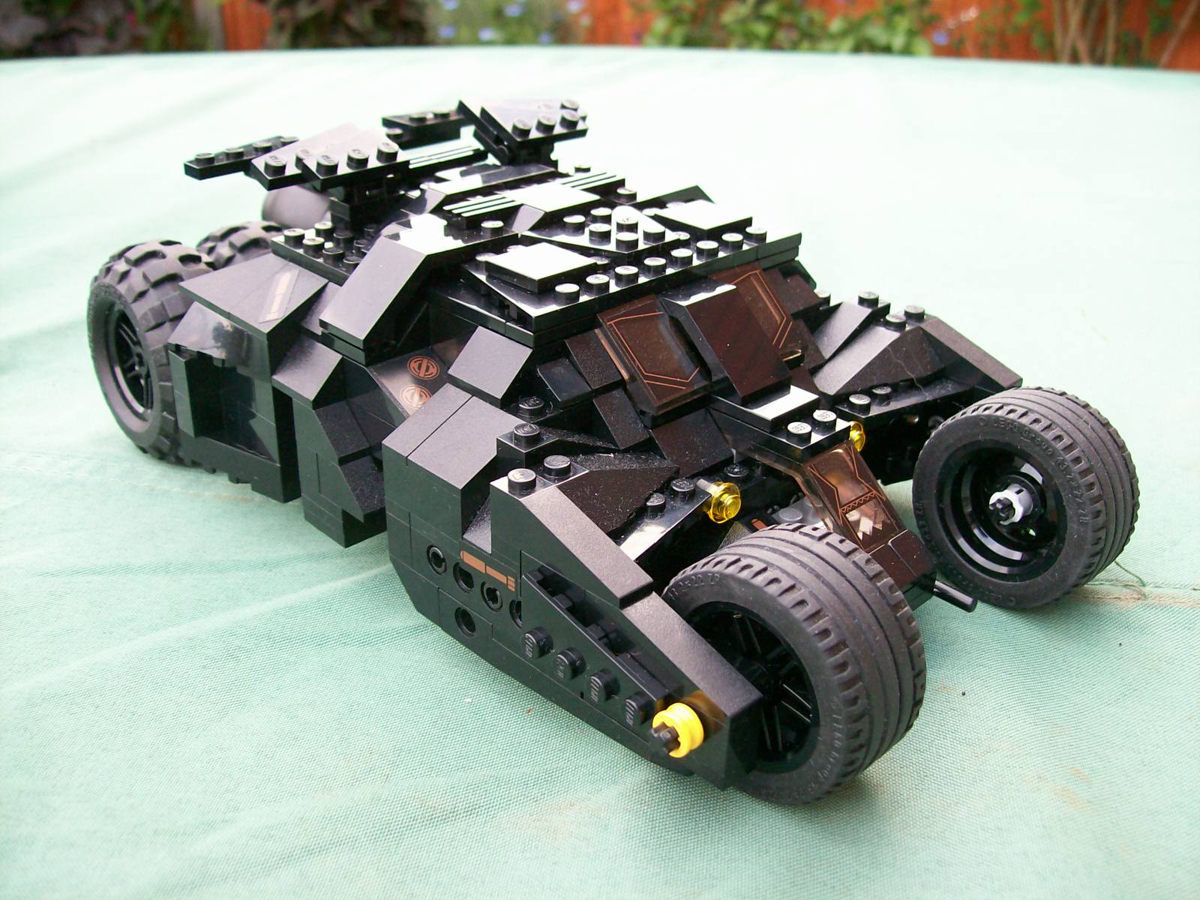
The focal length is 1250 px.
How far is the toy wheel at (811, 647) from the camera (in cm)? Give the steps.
Edges: (748, 534), (848, 782)
True span ≈ 4.5 cm
Span in pixels = √((848 − 748)² + (782 − 534)²) = 267 px
Distance = focal length × true span ÷ span in pixels = 1250 × 4.5 ÷ 267 = 21.1 cm
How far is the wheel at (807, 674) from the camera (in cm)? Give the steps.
Edges: (756, 531), (855, 778)
True span ≈ 4.5 cm
Span in pixels = √((855 − 756)² + (778 − 531)²) = 266 px
Distance = focal length × true span ÷ span in pixels = 1250 × 4.5 ÷ 266 = 21.1 cm
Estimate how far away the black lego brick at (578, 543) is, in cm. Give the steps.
Edges: (534, 491), (637, 592)
True span ≈ 2.4 cm
Span in pixels = √((637 − 534)² + (592 − 491)²) = 144 px
Distance = focal length × true span ÷ span in pixels = 1250 × 2.4 ÷ 144 = 20.8 cm
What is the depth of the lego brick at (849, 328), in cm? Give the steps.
Edges: (817, 345), (879, 296)
True span ≈ 1.8 cm
Span in pixels = √((879 − 817)² + (345 − 296)²) = 79 px
Distance = focal length × true span ÷ span in pixels = 1250 × 1.8 ÷ 79 = 28.5 cm
